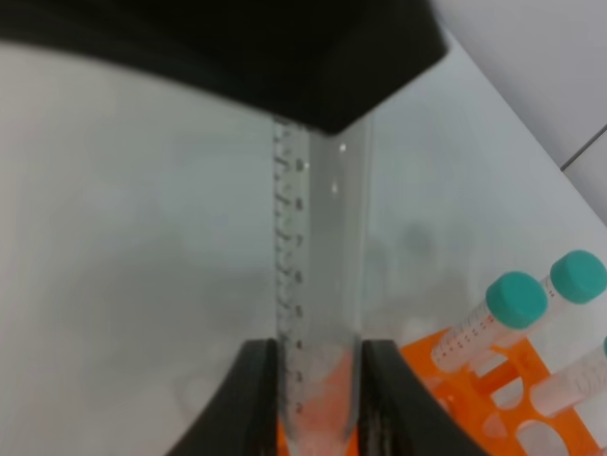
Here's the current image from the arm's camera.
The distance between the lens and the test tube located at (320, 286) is 11.6 centimeters.
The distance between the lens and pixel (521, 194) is 45.7 centimeters.
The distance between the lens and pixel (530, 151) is 48.7 centimeters.
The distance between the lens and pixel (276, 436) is 8.4 centimeters.
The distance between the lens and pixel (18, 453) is 25.9 centimeters.
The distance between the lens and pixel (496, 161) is 46.7 centimeters.
